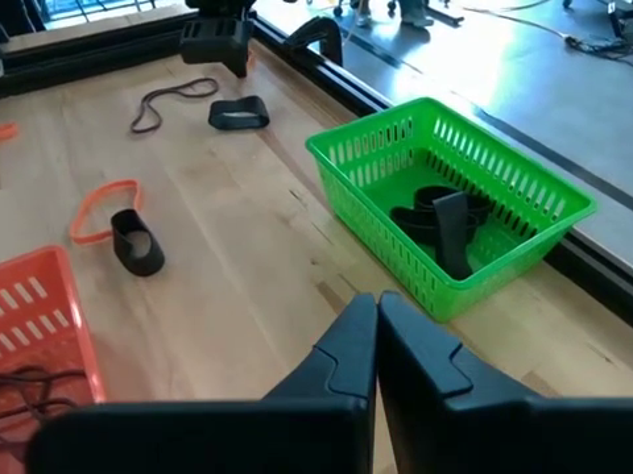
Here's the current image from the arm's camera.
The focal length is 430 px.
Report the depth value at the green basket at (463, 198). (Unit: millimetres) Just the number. 254
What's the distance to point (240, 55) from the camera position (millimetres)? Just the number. 380
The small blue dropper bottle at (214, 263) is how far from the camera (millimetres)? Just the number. Not in frame.
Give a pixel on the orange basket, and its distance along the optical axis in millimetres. (1, 344), 242 millimeters
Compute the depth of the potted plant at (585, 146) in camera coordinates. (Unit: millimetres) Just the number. Not in view.
